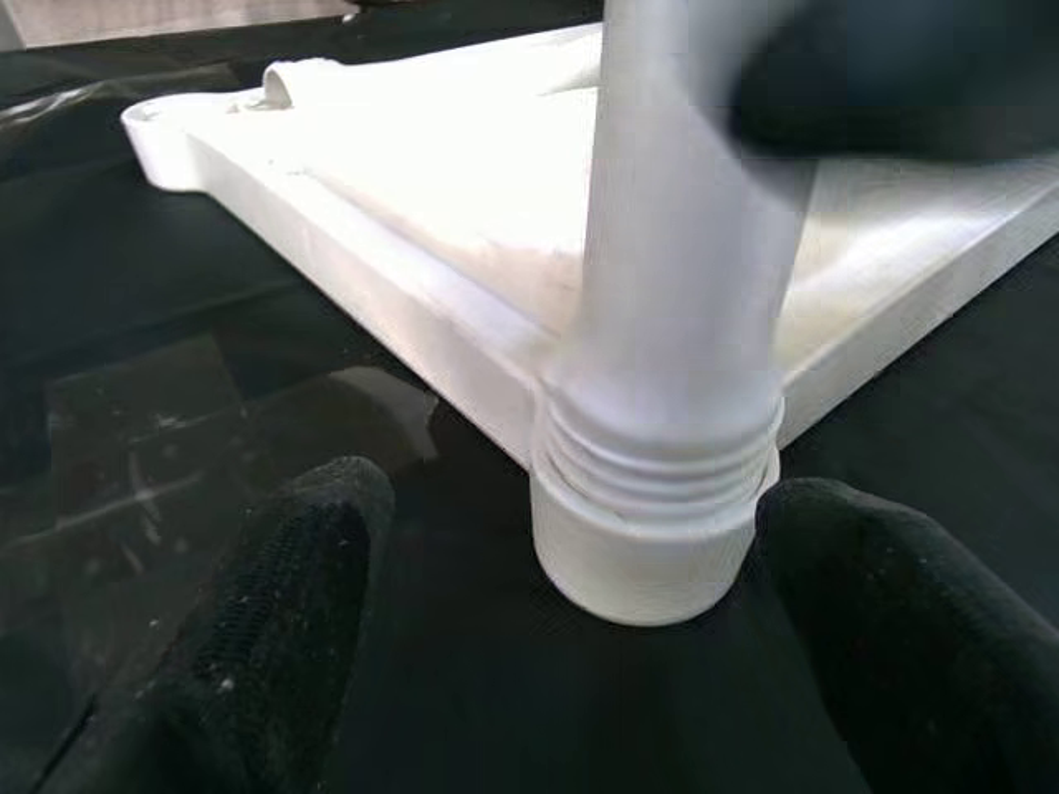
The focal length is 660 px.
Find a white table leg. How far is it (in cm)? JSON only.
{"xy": [659, 409], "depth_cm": 11.0}
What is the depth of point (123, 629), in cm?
14.2
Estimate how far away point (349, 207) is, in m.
0.239
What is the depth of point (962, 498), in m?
0.170
